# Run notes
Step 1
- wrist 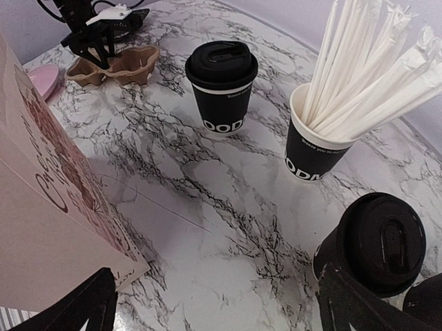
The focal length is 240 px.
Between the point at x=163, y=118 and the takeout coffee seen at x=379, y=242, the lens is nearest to the takeout coffee seen at x=379, y=242.
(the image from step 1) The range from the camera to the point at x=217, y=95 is 26.6 cm.
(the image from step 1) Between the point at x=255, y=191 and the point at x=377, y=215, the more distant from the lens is the point at x=255, y=191.
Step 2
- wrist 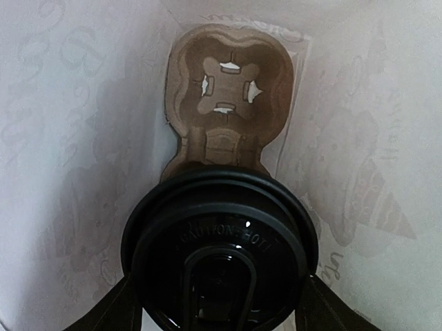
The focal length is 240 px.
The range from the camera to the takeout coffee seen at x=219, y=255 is 8.1 cm.
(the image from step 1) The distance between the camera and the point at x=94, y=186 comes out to 25.7 cm.
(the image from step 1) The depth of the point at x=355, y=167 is 31.1 cm.
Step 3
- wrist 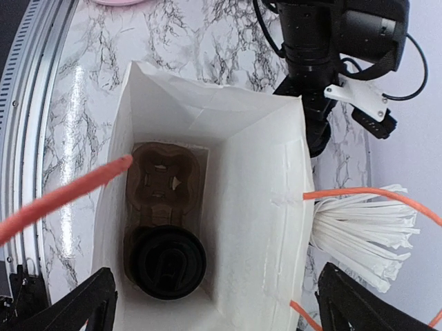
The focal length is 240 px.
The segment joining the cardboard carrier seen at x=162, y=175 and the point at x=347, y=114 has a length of 46.3 cm.
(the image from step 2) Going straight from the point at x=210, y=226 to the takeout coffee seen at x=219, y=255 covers 1.2 cm.
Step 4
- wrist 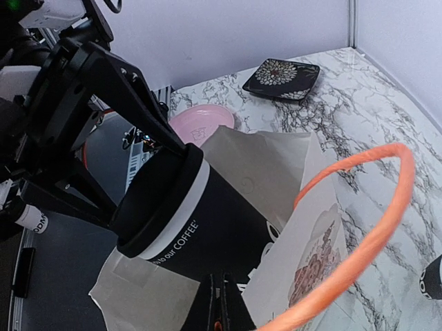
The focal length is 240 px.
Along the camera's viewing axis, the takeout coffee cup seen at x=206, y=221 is 12.9 cm out.
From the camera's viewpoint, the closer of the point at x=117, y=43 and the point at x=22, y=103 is the point at x=22, y=103.
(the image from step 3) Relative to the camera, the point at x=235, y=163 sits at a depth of 25.2 cm.
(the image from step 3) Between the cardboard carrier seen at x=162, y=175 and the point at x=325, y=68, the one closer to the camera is the point at x=325, y=68.
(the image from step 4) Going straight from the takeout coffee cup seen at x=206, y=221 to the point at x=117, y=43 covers 77.5 cm.
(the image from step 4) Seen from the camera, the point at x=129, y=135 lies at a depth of 72.0 cm.
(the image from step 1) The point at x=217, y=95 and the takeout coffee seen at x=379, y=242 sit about 22.0 cm from each other.
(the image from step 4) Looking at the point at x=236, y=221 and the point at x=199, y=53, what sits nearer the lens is the point at x=236, y=221.
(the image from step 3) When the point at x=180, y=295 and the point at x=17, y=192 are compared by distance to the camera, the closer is the point at x=180, y=295.
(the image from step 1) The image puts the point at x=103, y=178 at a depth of 32.1 cm.
